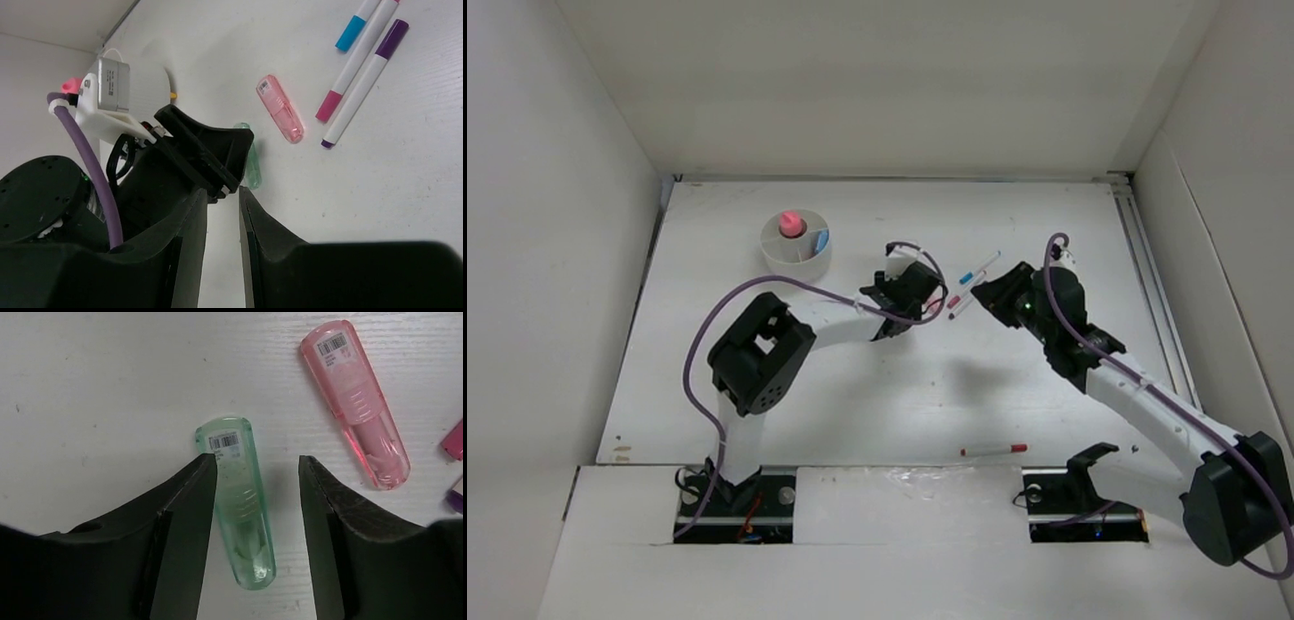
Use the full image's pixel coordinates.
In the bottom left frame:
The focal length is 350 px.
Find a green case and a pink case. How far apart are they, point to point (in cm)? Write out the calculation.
Green case: pixel (242, 534), depth ≈ 16.8 cm
Pink case: pixel (356, 406), depth ≈ 16.2 cm
Offset across the image ≈ 8.1 cm
Depth offset = 16.8 - 16.2 = 0.6 cm
Distance = sqrt(offset across the image^2 + depth offset^2) = sqrt(8.1^2 + 0.6^2) = 8.1 cm
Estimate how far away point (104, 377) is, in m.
0.172
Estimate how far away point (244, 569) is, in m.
0.170
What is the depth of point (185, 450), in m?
0.174
